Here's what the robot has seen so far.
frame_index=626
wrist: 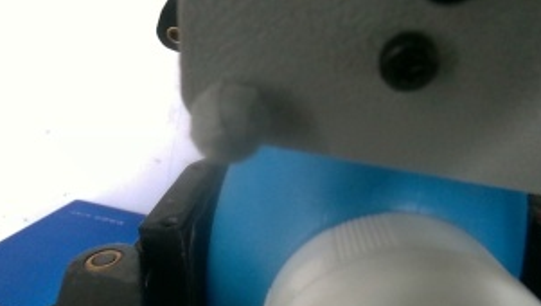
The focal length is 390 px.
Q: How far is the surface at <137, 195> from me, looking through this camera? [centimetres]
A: approximately 37.2 cm
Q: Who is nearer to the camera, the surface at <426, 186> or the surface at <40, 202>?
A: the surface at <426, 186>
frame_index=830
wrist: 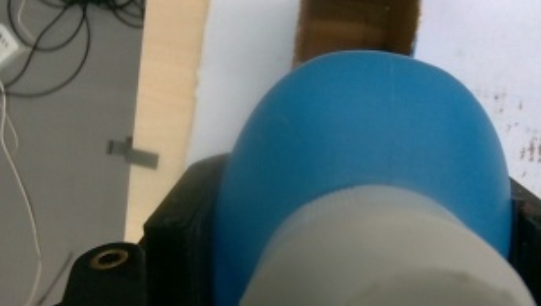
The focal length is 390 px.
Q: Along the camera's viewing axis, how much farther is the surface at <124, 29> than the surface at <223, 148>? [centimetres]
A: approximately 68.7 cm
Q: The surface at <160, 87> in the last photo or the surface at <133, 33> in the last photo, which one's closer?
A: the surface at <160, 87> in the last photo
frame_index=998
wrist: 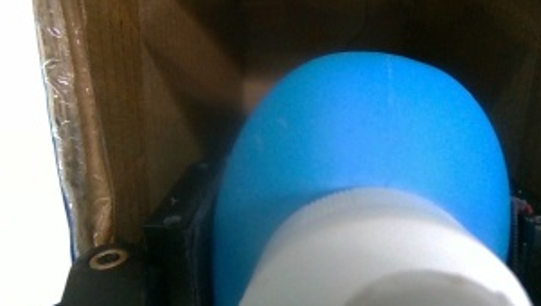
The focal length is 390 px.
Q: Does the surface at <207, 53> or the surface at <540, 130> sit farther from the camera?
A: the surface at <207, 53>
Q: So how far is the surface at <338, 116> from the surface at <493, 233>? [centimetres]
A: approximately 3.6 cm
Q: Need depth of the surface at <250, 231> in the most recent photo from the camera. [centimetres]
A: approximately 7.2 cm
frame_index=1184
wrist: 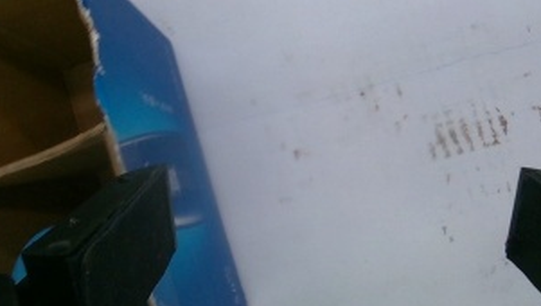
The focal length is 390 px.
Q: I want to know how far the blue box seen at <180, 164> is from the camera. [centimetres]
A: approximately 27.1 cm
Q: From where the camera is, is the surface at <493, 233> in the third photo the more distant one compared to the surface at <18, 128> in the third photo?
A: nope
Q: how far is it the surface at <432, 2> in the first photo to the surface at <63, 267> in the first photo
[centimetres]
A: approximately 30.0 cm
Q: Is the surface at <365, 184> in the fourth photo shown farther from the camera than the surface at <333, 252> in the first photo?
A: yep
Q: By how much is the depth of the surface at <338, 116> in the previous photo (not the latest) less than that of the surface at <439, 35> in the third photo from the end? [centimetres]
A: 39.2 cm
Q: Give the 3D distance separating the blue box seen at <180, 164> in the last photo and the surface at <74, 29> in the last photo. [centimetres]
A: approximately 12.3 cm
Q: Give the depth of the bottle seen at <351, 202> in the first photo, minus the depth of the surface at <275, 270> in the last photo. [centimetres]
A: -27.1 cm
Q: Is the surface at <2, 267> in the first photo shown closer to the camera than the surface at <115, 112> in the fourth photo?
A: nope
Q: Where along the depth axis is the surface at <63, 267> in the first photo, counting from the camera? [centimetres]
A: approximately 27.6 cm
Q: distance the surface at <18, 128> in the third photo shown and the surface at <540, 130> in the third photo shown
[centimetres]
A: approximately 29.0 cm
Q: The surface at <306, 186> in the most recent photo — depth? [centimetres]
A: approximately 33.6 cm
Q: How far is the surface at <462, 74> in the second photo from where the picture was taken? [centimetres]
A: approximately 46.4 cm
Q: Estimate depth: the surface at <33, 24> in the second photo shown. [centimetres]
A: approximately 123.2 cm
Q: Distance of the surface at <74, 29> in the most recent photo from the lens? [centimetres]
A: approximately 28.6 cm
